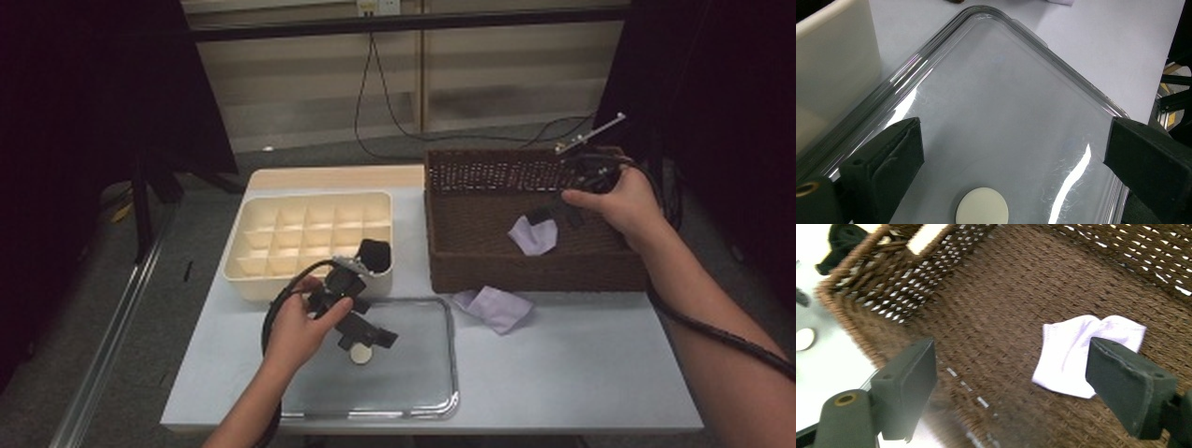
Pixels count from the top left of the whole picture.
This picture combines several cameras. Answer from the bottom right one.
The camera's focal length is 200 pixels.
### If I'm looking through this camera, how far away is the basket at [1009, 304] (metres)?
Maybe 0.266m.

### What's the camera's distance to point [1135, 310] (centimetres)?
It's 23.5cm away.

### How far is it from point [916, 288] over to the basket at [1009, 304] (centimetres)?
My estimate is 12.0cm.

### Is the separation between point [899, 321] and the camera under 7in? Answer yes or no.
no

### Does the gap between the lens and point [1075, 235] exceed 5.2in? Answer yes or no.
yes

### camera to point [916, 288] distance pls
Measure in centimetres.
Close to 25.5cm.

